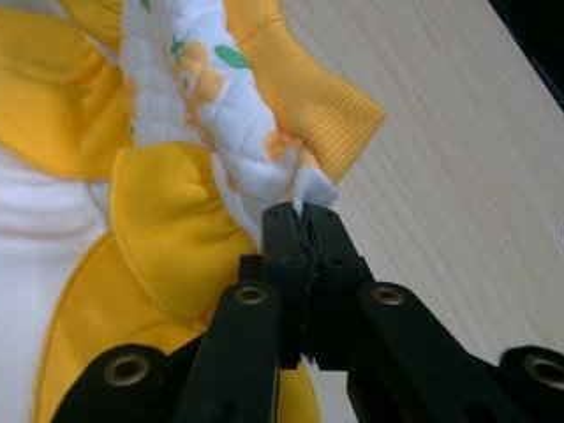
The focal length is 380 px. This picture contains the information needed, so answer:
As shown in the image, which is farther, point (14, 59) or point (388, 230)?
point (388, 230)

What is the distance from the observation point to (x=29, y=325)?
158mm

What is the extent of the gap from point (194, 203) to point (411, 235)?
18.8 centimetres

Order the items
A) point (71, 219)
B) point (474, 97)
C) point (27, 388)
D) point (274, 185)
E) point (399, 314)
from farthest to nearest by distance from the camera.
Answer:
point (474, 97), point (71, 219), point (27, 388), point (274, 185), point (399, 314)

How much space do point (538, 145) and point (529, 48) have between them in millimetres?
1697

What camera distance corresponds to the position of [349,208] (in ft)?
0.801

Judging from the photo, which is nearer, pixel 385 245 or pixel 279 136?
pixel 279 136

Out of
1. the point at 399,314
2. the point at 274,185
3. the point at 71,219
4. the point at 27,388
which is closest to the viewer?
the point at 399,314

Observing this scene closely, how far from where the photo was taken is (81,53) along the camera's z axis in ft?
0.668

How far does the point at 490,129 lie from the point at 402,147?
98mm

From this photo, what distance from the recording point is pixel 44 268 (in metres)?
0.166

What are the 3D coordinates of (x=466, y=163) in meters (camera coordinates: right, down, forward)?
(0.140, -0.037, 0.298)

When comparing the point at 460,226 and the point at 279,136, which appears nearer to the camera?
the point at 279,136

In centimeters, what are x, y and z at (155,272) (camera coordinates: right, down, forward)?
(-3.3, 1.6, 9.8)

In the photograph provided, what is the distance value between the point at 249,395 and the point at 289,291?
3.0 cm

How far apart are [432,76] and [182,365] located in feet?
1.057

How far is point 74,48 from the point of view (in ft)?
0.667

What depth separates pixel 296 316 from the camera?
0.259 feet

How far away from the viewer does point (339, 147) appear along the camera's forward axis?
0.098 meters

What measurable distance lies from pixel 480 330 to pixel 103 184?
0.795ft

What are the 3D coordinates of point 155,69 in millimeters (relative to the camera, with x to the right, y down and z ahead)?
(-46, -51, 136)

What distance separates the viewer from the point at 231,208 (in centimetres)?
10.0

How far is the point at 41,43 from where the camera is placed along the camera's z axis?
19.8 centimetres
